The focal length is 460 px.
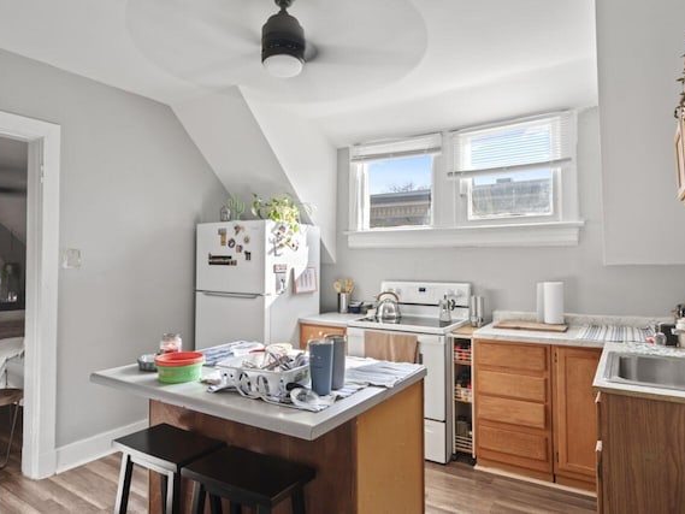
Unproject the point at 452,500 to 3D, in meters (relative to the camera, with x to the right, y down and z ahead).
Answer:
(0.60, 1.33, 2.54)

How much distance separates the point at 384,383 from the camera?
63.9 inches

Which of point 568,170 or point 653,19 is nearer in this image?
point 653,19

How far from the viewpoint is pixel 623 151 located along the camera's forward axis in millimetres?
2303

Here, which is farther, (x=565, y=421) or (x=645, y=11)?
(x=565, y=421)

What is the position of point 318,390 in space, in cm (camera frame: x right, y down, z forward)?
(-8, 42, 147)

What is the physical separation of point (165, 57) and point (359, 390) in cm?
214

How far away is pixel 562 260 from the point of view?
3186mm

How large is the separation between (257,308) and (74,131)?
1.65 m

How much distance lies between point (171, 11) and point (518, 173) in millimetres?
2463

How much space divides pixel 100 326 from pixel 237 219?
1262mm

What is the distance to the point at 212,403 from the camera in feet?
4.71

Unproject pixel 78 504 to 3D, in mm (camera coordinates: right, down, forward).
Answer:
(-1402, 1319, 2455)

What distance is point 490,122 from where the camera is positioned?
3431 millimetres

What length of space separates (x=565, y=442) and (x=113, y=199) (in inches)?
127

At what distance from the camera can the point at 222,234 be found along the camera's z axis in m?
3.53

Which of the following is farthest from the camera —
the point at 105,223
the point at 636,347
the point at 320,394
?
the point at 105,223

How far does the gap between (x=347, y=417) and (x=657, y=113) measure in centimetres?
201

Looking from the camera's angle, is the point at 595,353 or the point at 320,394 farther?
the point at 595,353

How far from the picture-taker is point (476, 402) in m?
2.91

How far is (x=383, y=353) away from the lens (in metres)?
3.15

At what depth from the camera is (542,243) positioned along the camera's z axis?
3.23m

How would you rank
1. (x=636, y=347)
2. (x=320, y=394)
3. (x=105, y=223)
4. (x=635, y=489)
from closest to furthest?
(x=320, y=394), (x=635, y=489), (x=636, y=347), (x=105, y=223)
